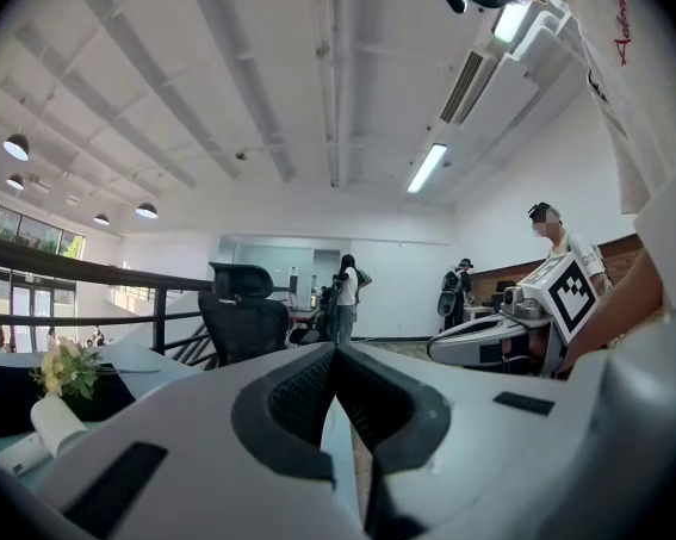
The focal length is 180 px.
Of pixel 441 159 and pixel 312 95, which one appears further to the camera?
pixel 441 159

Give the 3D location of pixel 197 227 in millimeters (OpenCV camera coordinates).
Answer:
(-3707, -1074, 3903)

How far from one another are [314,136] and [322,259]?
9.698 feet

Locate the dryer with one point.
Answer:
(50,427)

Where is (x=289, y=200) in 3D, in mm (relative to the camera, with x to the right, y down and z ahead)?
(-1165, -1643, 3990)

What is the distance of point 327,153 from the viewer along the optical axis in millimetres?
2873

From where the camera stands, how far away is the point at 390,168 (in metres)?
3.317

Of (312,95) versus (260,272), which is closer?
(260,272)

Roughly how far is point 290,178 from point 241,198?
4.455ft

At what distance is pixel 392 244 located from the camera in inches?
153.54

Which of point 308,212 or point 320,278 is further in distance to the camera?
point 320,278

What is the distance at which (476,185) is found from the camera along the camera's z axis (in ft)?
9.920

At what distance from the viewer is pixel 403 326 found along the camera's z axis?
12.150 ft

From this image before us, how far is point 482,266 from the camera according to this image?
9.993 feet

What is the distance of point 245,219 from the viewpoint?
3.951m

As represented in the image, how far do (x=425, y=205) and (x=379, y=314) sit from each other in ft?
9.169

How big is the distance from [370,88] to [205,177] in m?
4.552

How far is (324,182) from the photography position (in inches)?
158.58
